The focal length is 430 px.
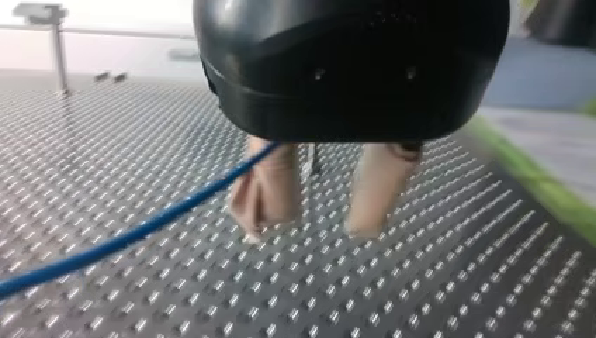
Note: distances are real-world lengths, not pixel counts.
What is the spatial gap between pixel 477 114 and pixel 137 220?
54.8cm

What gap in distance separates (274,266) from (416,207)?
0.140 meters

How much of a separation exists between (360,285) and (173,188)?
175 millimetres

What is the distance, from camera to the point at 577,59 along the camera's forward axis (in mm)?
1017

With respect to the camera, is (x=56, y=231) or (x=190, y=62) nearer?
(x=56, y=231)

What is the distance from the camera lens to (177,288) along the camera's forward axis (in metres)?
0.226

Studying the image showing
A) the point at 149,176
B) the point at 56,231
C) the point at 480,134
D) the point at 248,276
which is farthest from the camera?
the point at 480,134

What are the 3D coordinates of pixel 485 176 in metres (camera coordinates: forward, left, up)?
(0.409, -0.174, 0.005)

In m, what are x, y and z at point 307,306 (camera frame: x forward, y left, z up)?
(0.219, -0.002, -0.063)

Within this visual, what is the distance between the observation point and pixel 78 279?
0.740 ft

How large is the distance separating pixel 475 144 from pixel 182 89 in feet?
1.459

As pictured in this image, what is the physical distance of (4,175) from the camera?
33.8cm

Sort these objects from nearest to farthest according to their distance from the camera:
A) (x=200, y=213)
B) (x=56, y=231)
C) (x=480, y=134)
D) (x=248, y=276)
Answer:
(x=248, y=276) → (x=56, y=231) → (x=200, y=213) → (x=480, y=134)

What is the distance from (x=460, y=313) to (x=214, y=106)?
461 mm

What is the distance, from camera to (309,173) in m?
0.385

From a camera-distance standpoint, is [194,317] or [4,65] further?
[4,65]

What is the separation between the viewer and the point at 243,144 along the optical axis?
45.1cm

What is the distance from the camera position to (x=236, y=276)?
0.238 m

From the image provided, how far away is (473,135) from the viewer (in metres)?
0.539

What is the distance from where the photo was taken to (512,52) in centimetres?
106.5

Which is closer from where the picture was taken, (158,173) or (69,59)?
(158,173)

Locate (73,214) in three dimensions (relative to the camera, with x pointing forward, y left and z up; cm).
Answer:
(28.8, 15.4, -2.2)

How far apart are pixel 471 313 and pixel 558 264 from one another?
0.092 metres
